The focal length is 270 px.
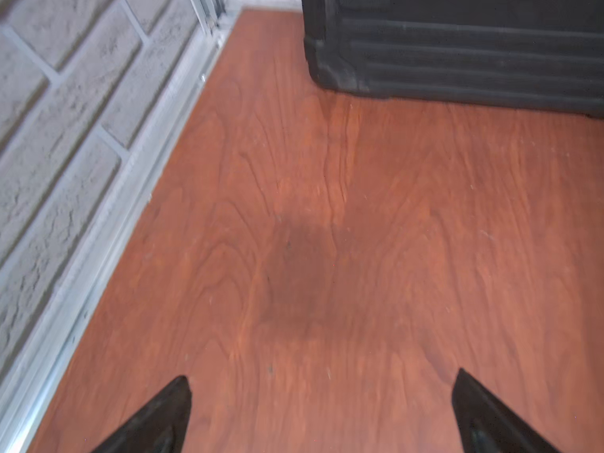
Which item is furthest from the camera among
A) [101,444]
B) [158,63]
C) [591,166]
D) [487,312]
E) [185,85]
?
[185,85]

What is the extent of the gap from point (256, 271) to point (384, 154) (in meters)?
0.160

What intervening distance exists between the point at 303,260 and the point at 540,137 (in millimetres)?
256

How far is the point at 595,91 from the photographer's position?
21.7cm

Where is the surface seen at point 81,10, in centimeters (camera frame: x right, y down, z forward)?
(-19.6, -18.2, 25.9)

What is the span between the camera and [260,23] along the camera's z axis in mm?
364

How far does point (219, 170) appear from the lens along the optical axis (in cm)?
27.9

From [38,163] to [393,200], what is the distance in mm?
311

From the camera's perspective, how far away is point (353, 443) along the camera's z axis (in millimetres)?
175

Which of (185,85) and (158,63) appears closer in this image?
(158,63)

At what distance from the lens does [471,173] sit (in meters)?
0.237

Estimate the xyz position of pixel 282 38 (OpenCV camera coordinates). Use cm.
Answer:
(-2.3, -22.6, 34.6)

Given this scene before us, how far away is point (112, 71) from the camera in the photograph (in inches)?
11.57

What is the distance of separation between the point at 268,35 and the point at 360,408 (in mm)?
399

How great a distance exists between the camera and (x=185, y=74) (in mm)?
374

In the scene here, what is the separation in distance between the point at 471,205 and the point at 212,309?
238 millimetres

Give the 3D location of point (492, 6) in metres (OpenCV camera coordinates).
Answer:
(0.139, -0.150, 0.184)

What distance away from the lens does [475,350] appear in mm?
183

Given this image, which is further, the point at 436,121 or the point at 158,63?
the point at 158,63

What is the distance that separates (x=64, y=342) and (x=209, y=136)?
0.230 meters

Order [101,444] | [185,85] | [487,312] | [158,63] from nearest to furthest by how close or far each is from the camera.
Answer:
[101,444] → [487,312] → [158,63] → [185,85]

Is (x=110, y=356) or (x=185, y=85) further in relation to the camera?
(x=185, y=85)

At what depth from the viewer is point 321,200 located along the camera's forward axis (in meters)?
0.248
